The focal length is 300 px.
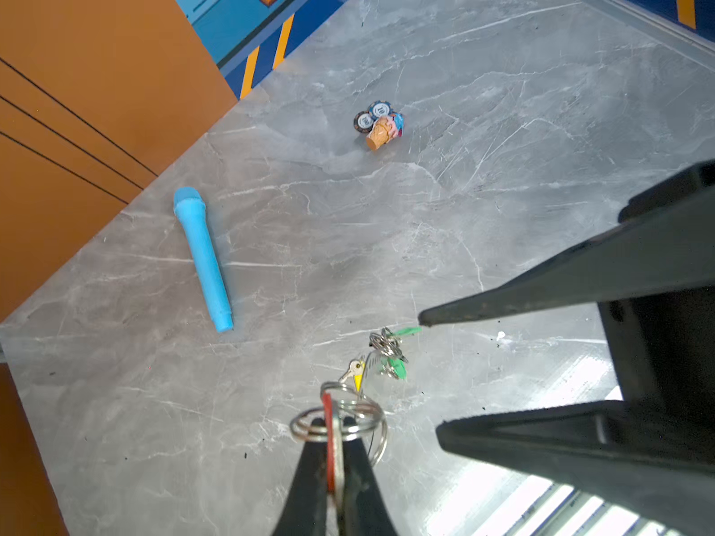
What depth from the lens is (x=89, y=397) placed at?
45.2 cm

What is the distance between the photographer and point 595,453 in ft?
0.269

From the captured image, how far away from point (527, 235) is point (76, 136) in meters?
0.660

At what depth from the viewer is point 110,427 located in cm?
43.8

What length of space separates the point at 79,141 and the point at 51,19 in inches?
5.77

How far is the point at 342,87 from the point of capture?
0.533 metres

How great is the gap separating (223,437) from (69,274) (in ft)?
1.340

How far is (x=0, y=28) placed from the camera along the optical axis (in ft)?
0.956

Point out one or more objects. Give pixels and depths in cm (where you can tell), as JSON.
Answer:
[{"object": "light-blue tube", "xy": [203, 259], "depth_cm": 44.9}, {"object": "red-tagged key", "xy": [327, 418]}]

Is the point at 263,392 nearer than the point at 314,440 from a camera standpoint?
No

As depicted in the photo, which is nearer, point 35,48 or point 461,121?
point 35,48

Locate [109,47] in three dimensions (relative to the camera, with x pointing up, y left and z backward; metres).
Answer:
(0.274, 0.329, -0.368)

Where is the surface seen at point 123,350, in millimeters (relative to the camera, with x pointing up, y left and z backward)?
(-126, 383, -464)

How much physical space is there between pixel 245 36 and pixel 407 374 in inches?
22.20

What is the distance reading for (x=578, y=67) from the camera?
19.21 inches

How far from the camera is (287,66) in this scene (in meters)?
0.559

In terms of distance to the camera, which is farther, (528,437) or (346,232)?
(346,232)

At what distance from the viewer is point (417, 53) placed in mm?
530
